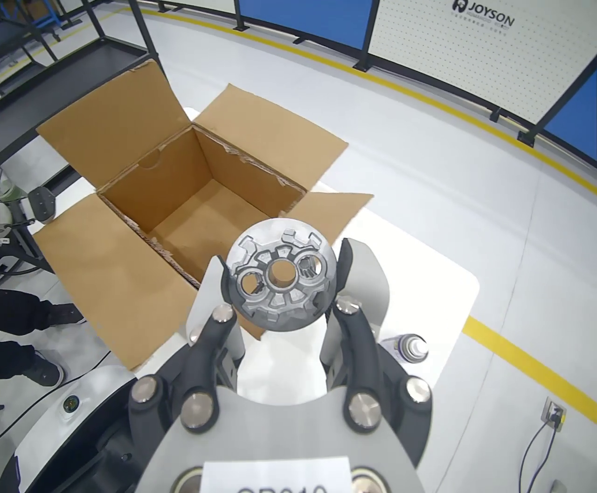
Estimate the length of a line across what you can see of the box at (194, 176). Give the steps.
True size ≈ 46.9 cm
Opposite edges: (52, 267), (295, 114)
Apparent size = √((295 − 52)² + (267 − 114)²) = 287 px
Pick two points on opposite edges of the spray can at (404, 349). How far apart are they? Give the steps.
True size ≈ 4.0 cm
Opposite edges: (404, 334), (404, 362)
Apparent size = 362 − 334 = 28 px
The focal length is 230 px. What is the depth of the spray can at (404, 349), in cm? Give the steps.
Depth = focal length × true size / apparent size = 230 × 4.0 / 28 = 32.9 cm
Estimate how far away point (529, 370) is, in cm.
94.3
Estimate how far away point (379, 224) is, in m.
0.534
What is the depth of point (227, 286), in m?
0.112
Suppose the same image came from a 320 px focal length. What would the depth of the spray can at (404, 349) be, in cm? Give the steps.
Depth = focal length × true size / apparent size = 320 × 4.0 / 28 = 45.7 cm
